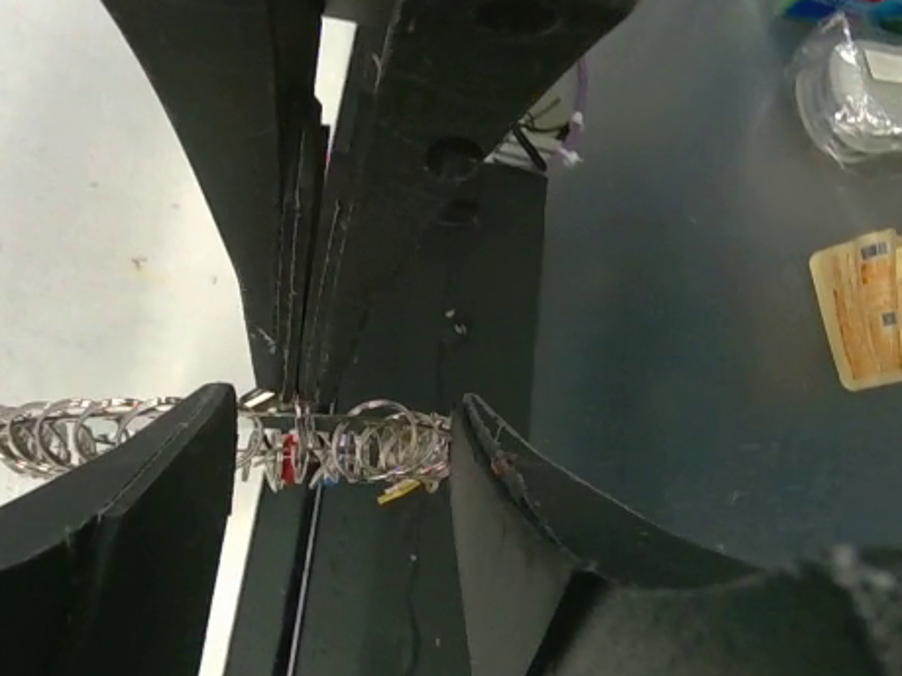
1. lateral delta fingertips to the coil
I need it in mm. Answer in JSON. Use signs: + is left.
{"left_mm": -8}
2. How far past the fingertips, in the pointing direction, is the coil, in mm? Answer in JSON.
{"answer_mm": 15}
